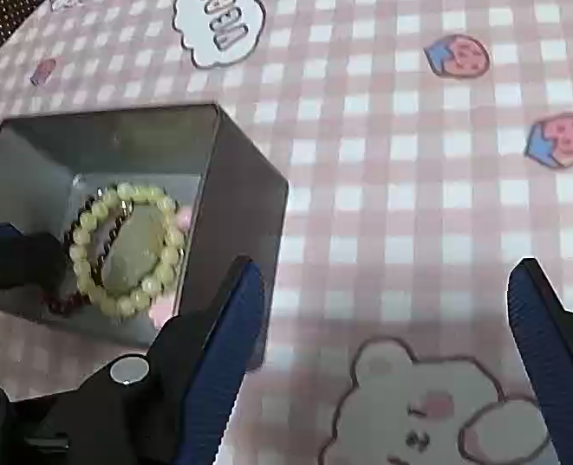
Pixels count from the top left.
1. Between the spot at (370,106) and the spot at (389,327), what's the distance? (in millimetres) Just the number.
105
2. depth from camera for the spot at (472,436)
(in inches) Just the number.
7.3
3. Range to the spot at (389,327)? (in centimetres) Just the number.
21.1
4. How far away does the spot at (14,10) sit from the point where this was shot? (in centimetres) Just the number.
65.3
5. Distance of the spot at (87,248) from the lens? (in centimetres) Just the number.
27.7
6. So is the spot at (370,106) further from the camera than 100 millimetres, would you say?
yes
